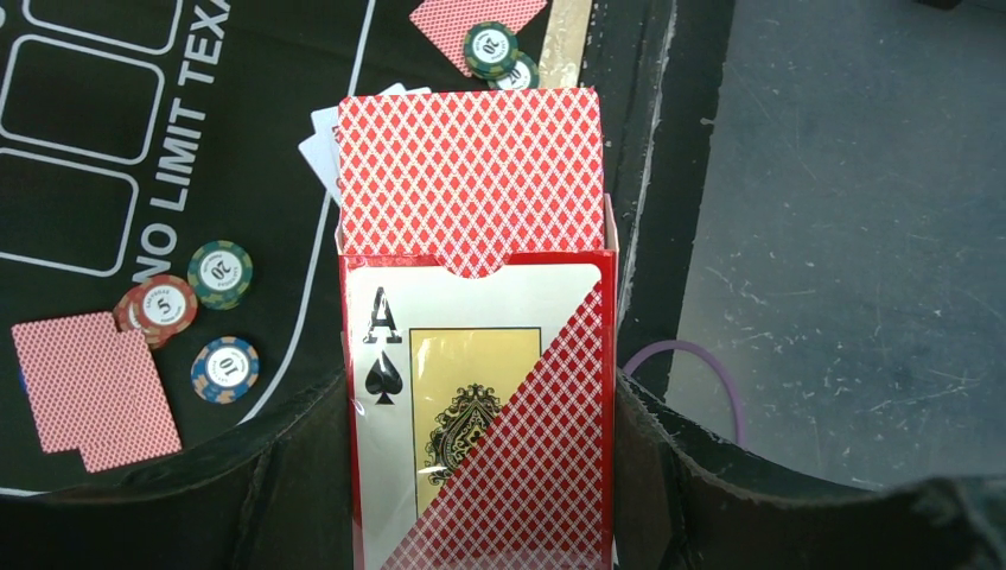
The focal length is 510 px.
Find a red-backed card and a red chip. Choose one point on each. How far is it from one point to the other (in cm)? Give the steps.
Red-backed card: at (472, 175), depth ~ 11.8 cm
Red chip: at (165, 303), depth ~ 33.4 cm
Difference in the image plane ~ 22.3 cm
Depth difference = 33.4 - 11.8 = 21.6 cm
Total distance = sqrt(difference in the image plane**2 + depth difference**2) = sqrt(22.3**2 + 21.6**2) = 31.0 cm
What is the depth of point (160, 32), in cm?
35.1
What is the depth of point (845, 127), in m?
0.415
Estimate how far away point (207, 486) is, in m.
0.066
